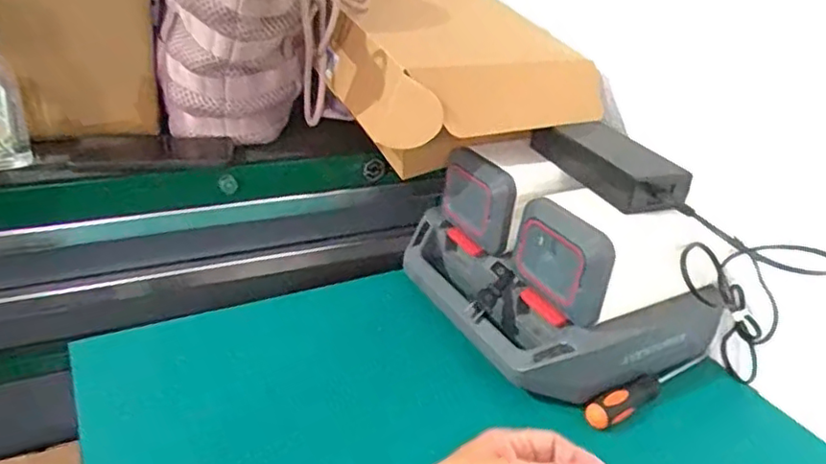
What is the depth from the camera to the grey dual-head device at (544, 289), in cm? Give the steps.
Opposite edges: (421, 217), (710, 351)
Physical size across the line of sight ≈ 33.4 cm
Size in the image = √((710 - 421)² + (351 - 217)²) = 319 px
Focal length ≈ 620 px
Distance from the camera = focal length · physical size / size in the image = 620 · 33.4 / 319 = 64.9 cm
